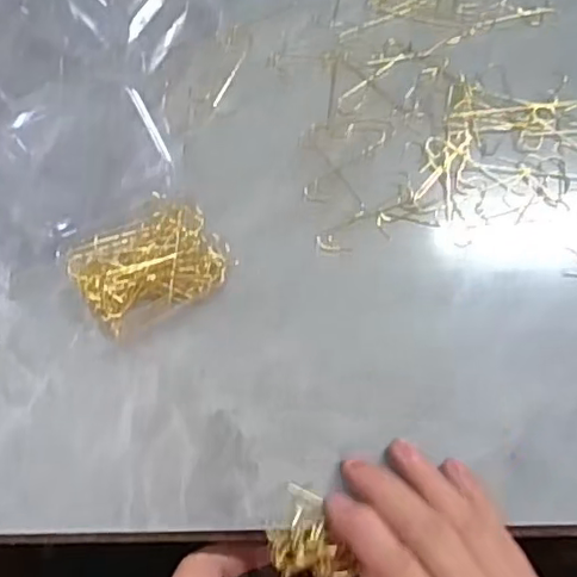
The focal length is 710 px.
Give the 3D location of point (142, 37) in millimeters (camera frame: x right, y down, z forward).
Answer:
(-88, -152, 419)

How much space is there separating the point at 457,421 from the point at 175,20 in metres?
0.283

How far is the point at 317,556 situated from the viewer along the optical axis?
31.7 cm

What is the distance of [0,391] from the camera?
0.335 meters

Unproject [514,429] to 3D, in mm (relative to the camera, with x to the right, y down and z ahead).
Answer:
(109, 69, 353)

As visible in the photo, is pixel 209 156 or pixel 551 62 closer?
pixel 209 156

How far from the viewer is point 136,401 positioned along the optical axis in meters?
0.341

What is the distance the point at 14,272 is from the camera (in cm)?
35.8

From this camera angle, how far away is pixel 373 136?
409mm

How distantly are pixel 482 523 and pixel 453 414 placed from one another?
0.178 ft

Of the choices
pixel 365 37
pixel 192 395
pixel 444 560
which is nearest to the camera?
pixel 444 560

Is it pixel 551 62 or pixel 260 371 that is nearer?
pixel 260 371

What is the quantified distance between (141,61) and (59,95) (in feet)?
0.173

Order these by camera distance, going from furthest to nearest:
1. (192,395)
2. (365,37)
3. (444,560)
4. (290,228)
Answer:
(365,37), (290,228), (192,395), (444,560)

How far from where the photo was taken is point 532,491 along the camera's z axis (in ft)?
1.117

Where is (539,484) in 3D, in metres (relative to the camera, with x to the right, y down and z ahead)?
(0.118, 0.092, 0.342)

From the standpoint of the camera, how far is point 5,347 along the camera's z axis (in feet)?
1.129

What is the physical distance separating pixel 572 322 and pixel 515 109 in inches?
5.19

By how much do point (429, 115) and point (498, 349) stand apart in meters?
0.144

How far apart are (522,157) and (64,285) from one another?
26.5 cm

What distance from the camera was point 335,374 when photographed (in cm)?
35.5

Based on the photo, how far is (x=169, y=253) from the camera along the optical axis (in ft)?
1.164

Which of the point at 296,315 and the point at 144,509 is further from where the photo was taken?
the point at 296,315
